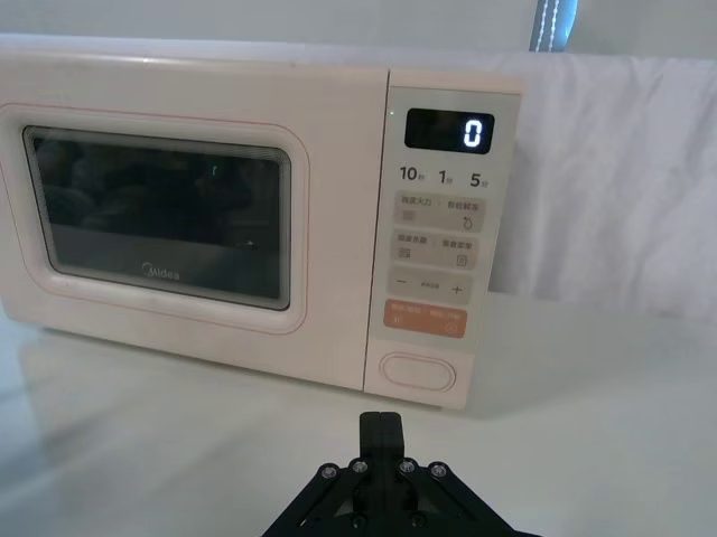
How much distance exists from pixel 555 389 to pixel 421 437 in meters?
0.146

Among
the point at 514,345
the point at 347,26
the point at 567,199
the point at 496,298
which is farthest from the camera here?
the point at 347,26

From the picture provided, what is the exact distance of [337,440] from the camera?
1.056ft

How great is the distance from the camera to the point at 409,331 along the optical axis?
1.065ft

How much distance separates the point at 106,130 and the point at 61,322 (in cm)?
19.5

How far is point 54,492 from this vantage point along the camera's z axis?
0.266 meters

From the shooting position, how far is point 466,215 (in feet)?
0.937

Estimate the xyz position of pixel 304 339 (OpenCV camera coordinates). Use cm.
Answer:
(-4.2, 5.4, 35.0)

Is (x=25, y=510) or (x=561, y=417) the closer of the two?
(x=25, y=510)

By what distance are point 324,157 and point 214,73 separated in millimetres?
90

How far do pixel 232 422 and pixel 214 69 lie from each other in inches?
9.82

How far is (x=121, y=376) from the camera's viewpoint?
0.371 m

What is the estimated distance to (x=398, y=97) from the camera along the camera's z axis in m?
0.269

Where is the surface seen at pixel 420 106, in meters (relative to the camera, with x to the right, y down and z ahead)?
(0.039, -0.100, 0.268)

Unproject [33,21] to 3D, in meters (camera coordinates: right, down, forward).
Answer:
(-0.621, -0.479, 0.839)

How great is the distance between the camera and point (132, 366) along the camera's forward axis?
38.3cm

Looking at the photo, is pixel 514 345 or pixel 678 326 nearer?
pixel 514 345

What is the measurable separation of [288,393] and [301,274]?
10.6cm

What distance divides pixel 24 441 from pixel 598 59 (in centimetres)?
69.7

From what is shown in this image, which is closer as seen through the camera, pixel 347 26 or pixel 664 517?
pixel 664 517

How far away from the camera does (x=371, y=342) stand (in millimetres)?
336

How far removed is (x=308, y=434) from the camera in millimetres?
325

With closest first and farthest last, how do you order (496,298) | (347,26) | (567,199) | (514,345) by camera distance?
1. (514,345)
2. (496,298)
3. (567,199)
4. (347,26)
